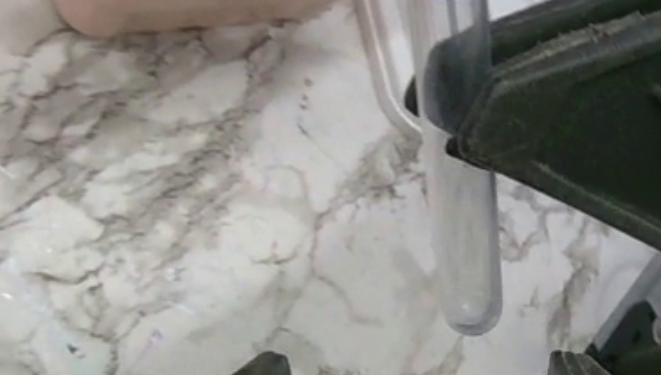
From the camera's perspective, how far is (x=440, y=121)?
12.7 centimetres

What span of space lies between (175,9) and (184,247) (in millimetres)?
120

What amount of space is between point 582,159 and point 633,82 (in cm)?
1.5

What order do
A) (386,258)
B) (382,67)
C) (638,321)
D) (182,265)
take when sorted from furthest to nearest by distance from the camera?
(638,321) > (382,67) > (386,258) > (182,265)

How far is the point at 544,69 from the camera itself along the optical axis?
121mm

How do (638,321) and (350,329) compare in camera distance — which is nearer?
(350,329)

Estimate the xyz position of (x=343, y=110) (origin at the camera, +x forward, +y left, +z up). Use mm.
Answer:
(518, -10, 49)

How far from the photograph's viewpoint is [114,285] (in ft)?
1.265

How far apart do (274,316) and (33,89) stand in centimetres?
16.1

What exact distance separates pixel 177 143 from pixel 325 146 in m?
0.099

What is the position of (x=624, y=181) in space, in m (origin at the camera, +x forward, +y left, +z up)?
(0.133, -0.052, 0.001)

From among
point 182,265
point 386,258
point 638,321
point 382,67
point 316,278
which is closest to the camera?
point 182,265

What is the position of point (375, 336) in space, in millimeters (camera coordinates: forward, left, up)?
(466, -27, -89)

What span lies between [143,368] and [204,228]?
83 millimetres

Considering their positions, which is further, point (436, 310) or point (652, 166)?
point (436, 310)

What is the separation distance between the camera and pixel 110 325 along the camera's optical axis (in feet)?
1.239

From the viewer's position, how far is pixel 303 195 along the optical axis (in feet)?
1.552

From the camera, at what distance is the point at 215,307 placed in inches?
16.21

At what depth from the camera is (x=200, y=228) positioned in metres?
0.425

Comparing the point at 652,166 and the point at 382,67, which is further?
the point at 382,67

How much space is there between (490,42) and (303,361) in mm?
329

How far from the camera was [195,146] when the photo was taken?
1.451 ft

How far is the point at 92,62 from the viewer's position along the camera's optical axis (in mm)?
425
